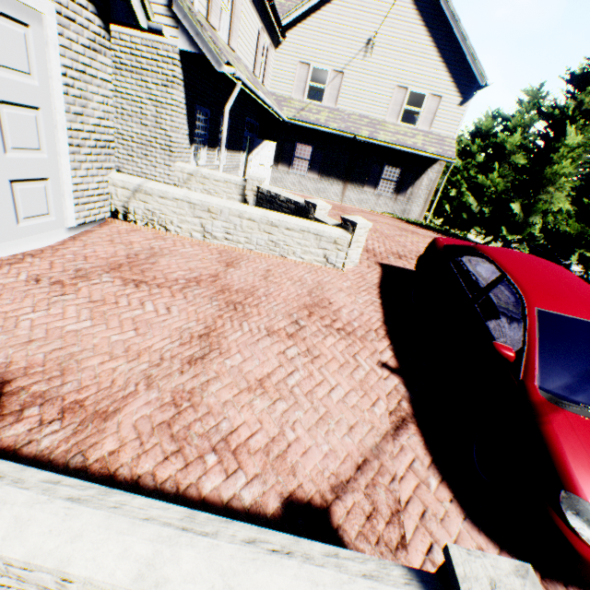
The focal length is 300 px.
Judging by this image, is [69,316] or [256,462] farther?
[69,316]

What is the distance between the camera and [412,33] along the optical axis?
45.4 feet

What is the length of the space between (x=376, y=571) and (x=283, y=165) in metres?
17.6

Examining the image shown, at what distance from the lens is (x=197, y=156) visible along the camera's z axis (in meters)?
9.77

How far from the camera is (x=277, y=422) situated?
3.03 meters

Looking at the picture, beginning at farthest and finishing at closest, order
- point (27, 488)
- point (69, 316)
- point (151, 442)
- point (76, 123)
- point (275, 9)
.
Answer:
point (275, 9) > point (76, 123) > point (69, 316) > point (151, 442) > point (27, 488)

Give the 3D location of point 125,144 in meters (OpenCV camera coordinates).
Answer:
(-4.45, -3.97, 7.76)

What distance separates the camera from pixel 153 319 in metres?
3.81

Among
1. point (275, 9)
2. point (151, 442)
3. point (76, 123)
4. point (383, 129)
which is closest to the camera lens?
point (151, 442)

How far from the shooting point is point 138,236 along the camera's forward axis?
572 centimetres

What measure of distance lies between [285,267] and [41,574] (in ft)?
15.6

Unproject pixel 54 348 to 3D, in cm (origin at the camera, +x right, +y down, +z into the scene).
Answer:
(-256, 57, 315)

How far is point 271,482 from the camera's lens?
2.59m

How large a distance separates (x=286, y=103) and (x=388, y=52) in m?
5.39

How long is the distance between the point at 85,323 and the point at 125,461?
6.28ft

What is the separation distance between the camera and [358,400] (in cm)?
355

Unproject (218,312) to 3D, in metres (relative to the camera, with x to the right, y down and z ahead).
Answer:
(-1.09, 0.24, 4.16)

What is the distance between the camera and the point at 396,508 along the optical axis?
9.03 feet

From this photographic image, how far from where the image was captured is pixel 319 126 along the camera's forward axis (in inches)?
581

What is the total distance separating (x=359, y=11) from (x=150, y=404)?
18.5m

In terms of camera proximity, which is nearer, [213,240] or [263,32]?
[213,240]

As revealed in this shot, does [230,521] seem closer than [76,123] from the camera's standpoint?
Yes

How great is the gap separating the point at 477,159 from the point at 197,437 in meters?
32.3
